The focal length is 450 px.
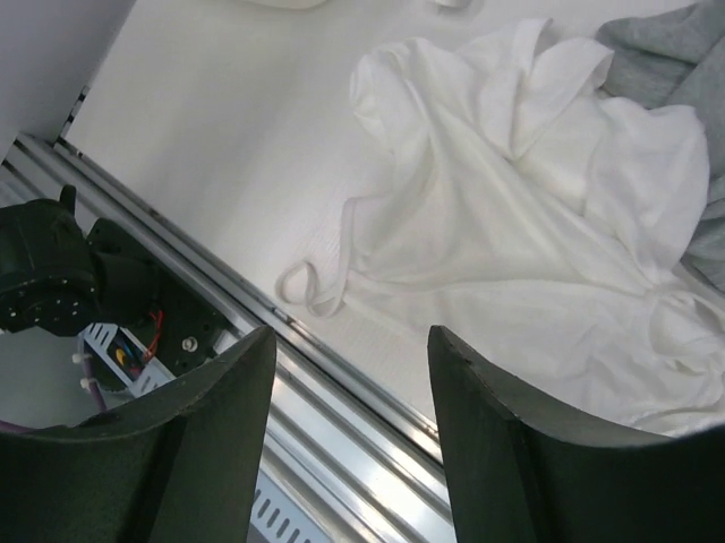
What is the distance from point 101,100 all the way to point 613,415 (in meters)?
0.588

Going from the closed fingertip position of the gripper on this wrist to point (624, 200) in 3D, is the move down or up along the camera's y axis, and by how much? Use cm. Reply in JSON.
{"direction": "up", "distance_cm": 6.4}

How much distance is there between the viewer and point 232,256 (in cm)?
40.2

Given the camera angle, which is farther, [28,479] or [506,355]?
[506,355]

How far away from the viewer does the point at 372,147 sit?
0.363 meters

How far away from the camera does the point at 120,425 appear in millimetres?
68

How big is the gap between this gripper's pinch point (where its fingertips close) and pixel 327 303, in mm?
212

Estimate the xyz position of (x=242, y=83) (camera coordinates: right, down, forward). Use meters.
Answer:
(-0.115, -0.185, 0.424)

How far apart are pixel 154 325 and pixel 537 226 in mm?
339

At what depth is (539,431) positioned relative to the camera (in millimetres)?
67

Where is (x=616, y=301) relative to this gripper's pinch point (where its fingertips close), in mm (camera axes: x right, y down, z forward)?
(153, -5, 109)

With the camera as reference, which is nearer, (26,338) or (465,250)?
(465,250)

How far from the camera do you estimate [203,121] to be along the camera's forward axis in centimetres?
43.9

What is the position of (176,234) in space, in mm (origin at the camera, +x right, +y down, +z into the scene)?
(-185, -40, 439)

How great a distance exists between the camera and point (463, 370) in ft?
0.341

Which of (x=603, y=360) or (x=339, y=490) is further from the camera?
(x=339, y=490)

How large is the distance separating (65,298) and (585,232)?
1.160 ft

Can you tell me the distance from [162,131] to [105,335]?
0.218 m

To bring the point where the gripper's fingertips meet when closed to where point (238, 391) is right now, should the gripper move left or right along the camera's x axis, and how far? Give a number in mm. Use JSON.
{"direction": "left", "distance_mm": 25}

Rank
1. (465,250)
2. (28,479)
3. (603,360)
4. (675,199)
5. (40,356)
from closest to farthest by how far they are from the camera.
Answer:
(28,479)
(675,199)
(603,360)
(465,250)
(40,356)

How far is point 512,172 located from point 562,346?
0.120m

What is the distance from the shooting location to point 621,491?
0.047 metres

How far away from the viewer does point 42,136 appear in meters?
0.548

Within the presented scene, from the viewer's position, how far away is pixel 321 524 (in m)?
0.336

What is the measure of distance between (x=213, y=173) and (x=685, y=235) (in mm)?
378

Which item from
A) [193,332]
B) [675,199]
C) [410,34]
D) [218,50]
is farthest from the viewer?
[218,50]

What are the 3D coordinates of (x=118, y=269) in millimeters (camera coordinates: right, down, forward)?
(-207, -5, 375)
